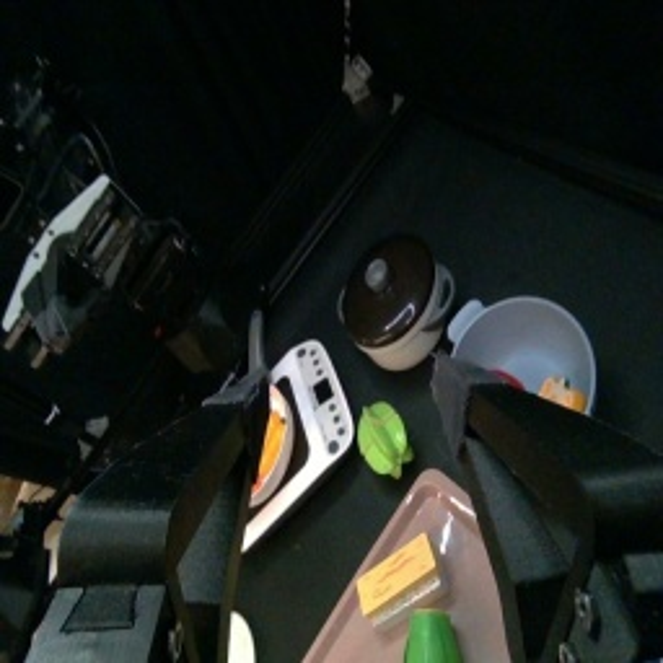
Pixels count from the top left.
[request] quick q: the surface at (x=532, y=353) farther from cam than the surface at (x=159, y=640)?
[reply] Yep
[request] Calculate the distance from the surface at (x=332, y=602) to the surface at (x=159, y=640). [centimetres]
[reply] 38.3
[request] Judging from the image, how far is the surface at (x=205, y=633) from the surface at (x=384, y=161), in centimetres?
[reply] 66.2
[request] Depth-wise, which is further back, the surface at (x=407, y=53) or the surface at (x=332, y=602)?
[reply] surface at (x=407, y=53)
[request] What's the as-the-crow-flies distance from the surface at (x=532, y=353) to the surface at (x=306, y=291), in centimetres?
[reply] 36.4
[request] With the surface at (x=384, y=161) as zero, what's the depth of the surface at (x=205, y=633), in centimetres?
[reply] -59.4
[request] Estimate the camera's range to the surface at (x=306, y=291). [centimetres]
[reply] 66.1
